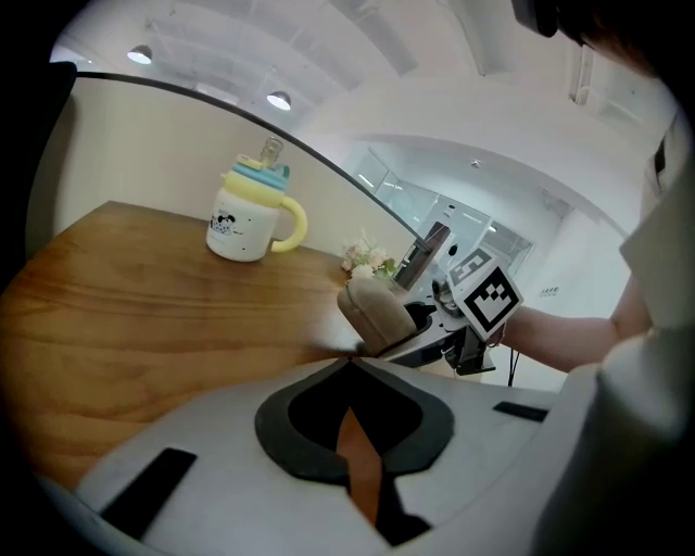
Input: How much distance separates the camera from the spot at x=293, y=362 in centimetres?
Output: The depth is 16.3 cm.
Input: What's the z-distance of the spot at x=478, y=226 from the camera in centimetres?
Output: I'd say 256.6 cm.
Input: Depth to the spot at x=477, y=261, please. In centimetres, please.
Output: Around 15.8 cm.
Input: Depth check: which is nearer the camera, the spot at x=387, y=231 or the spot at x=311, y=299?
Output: The spot at x=311, y=299 sits closer.
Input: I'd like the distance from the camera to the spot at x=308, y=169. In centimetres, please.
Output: 40.2 cm.
